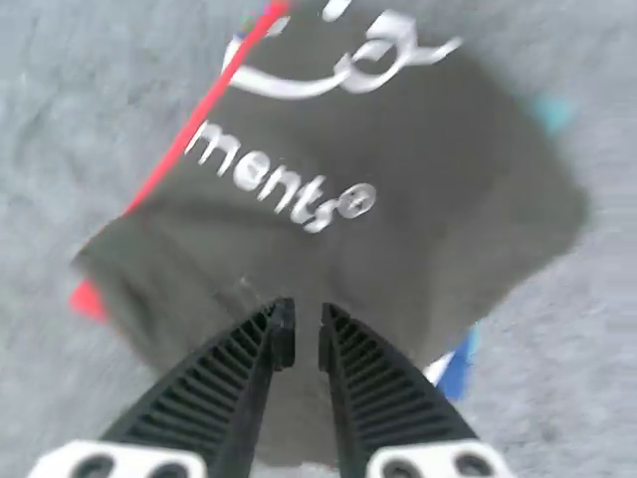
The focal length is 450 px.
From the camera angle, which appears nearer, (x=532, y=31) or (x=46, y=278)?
(x=46, y=278)

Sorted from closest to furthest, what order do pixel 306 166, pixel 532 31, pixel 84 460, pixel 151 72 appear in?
pixel 84 460 < pixel 306 166 < pixel 151 72 < pixel 532 31

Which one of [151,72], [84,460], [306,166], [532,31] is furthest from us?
[532,31]

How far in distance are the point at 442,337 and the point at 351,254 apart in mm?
63

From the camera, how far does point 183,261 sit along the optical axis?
7.99 inches

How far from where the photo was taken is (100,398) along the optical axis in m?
0.248

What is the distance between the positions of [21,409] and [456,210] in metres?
0.255

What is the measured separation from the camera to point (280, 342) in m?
0.117

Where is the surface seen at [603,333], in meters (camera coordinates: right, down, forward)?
(0.181, 0.062, 0.297)

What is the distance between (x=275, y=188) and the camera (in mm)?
207

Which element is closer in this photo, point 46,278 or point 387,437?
point 387,437

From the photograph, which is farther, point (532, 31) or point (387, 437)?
point (532, 31)

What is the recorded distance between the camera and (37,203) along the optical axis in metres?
0.233

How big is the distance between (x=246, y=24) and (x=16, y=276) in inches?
7.08

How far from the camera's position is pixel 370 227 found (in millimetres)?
220

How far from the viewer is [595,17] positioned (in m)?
0.278

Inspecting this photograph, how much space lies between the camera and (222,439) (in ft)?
0.262

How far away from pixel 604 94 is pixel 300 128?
20.5 cm

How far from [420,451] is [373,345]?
0.124 ft

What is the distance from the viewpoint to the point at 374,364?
10.2cm

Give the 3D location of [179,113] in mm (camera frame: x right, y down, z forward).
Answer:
(-80, -68, 240)

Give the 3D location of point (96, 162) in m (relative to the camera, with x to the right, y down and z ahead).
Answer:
(-0.122, -0.040, 0.236)
